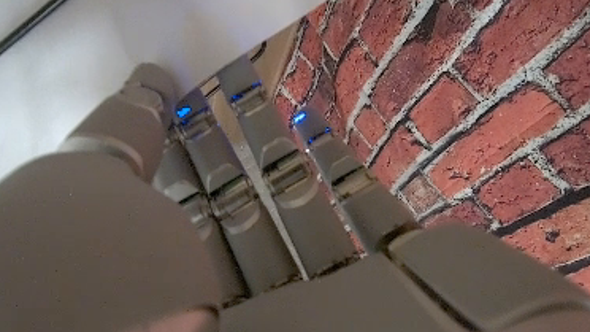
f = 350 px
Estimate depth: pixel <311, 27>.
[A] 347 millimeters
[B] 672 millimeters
[B]
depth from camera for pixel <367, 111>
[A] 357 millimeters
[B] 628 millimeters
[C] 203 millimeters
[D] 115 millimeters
[B]
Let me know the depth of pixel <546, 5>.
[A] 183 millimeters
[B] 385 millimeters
[B]
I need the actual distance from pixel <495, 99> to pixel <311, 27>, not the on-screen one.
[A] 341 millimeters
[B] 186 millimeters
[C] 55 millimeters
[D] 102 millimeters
[A]
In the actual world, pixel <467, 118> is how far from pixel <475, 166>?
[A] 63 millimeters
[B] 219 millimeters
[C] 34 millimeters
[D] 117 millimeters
[A]
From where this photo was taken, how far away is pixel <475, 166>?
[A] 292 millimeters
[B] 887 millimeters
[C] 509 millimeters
[C]
